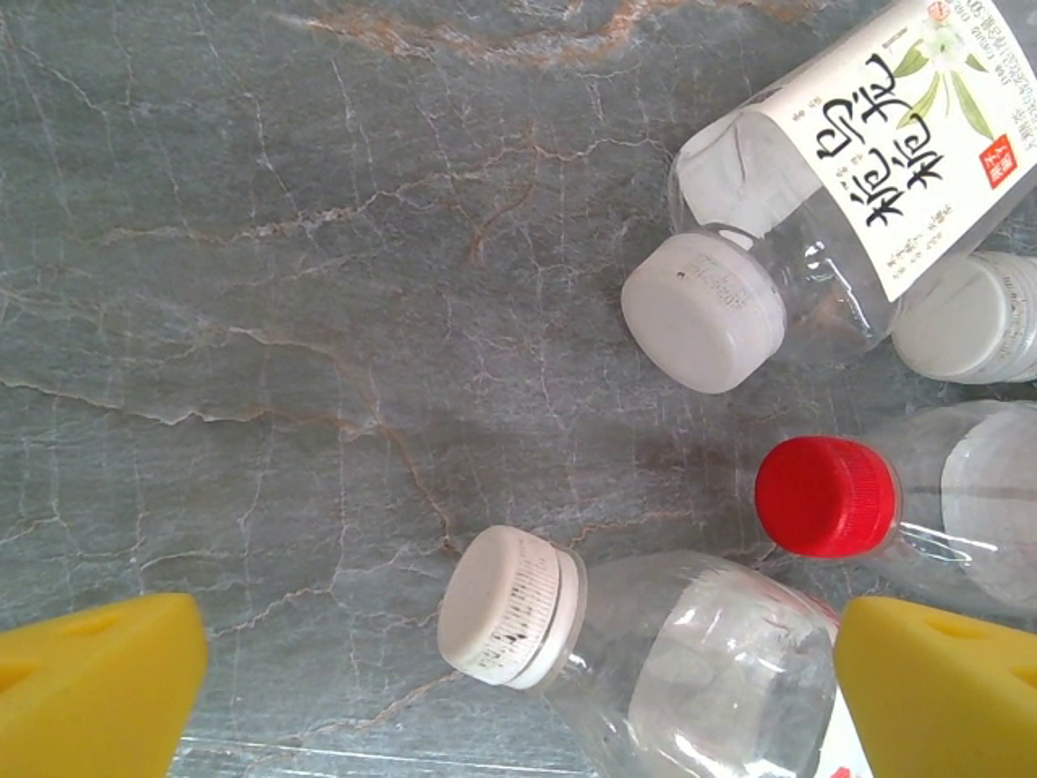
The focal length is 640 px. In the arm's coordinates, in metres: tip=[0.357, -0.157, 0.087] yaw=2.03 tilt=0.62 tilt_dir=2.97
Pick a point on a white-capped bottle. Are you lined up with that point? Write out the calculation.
White-capped bottle: at (648, 650)
Going straight down, the gripper lands at: (407, 537)
Offset right in the image ≈ 0.042 m
Offset up in the image ≈ -0.019 m
Image right, in the arm's axes = (cos(yaw), sin(yaw)) = (cos(2.03), sin(2.03)) = (-0.443, 0.896)
Image up, in the arm's axes = (-sin(yaw), cos(yaw)) = (-0.896, -0.443)
Move = offset right × image right + offset up × image up = 0.042 × (-0.443, 0.896) + (-0.019) × (-0.896, -0.443) = (-0.002, 0.046) m
Target = tip + move = (0.357, -0.157) + (-0.002, 0.046) = (0.355, -0.111) m
Distance to move = √((-0.002)² + 0.046²) = 0.046 m
Lined up (within 0.02 m)? 0.046 ≥ 0.02, so no
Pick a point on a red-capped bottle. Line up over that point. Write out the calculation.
Red-capped bottle: at (909, 495)
Going straight down, the gripper lands at: (407, 537)
Offset right in the image ≈ 0.125 m
Offset up in the image ≈ 0.007 m
Image right, in the arm's axes = (cos(yaw), sin(yaw)) = (cos(2.03), sin(2.03)) = (-0.443, 0.896)
Image up, in the arm's axes = (-sin(yaw), cos(yaw)) = (-0.896, -0.443)
Move = offset right × image right + offset up × image up = 0.125 × (-0.443, 0.896) + 0.007 × (-0.896, -0.443) = (-0.062, 0.109) m
Target = tip + move = (0.357, -0.157) + (-0.062, 0.109) = (0.295, -0.048) m
Distance to move = √((-0.062)² + 0.109²) = 0.125 m
Lined up to begin with (within 0.02 m)? 0.125 ≥ 0.02, so no
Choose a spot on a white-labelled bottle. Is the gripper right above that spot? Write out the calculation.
White-labelled bottle: at (843, 179)
Going straight down, the gripper lands at: (407, 537)
Offset right in the image ≈ 0.096 m
Offset up in the image ≈ 0.086 m
Image right, in the arm's axes = (cos(yaw), sin(yaw)) = (cos(2.03), sin(2.03)) = (-0.443, 0.896)
Image up, in the arm's axes = (-sin(yaw), cos(yaw)) = (-0.896, -0.443)
Move = offset right × image right + offset up × image up = 0.096 × (-0.443, 0.896) + 0.086 × (-0.896, -0.443) = (-0.120, 0.048) m
Target = tip + move = (0.357, -0.157) + (-0.120, 0.048) = (0.237, -0.109) m
Distance to move = √((-0.120)² + 0.048²) = 0.129 m
Lined up (within 0.02 m)? 0.129 ≥ 0.02, so no
